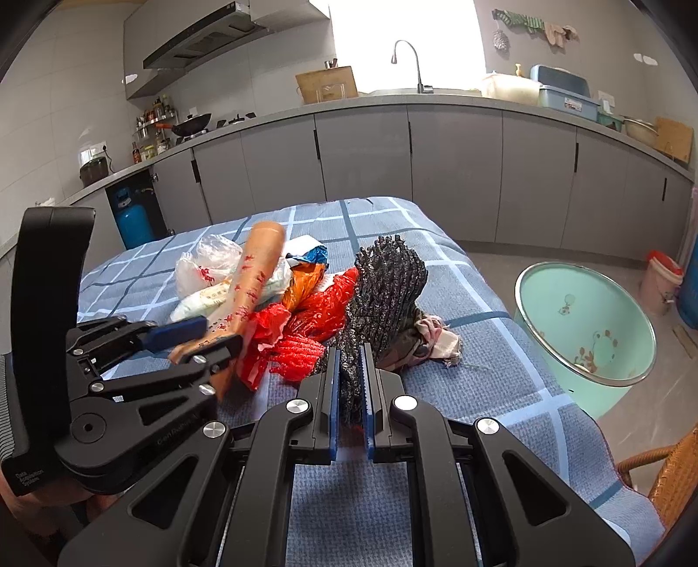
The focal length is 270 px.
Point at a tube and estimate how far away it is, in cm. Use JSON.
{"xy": [258, 271], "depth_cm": 20.6}
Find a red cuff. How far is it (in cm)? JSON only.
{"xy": [297, 353], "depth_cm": 19.4}
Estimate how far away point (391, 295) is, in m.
0.148
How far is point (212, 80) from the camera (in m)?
1.459
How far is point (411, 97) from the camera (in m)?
0.906
